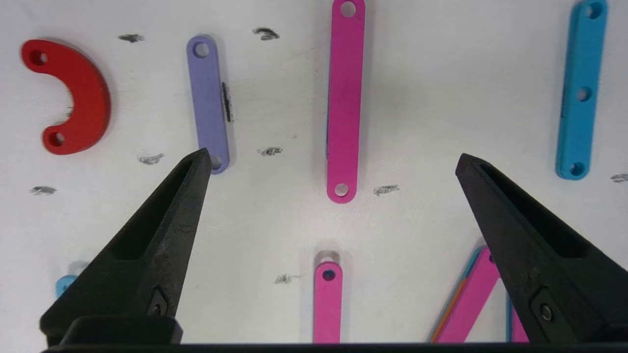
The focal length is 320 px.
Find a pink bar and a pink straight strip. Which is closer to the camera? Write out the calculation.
Pink bar: at (483, 277), depth: about 23.0 cm
Pink straight strip: at (347, 26), depth: about 19.0 cm
Depths: 19.0 < 23.0
Closer to the camera: pink straight strip
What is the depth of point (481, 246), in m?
0.237
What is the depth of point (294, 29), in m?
0.202
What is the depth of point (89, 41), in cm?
20.1
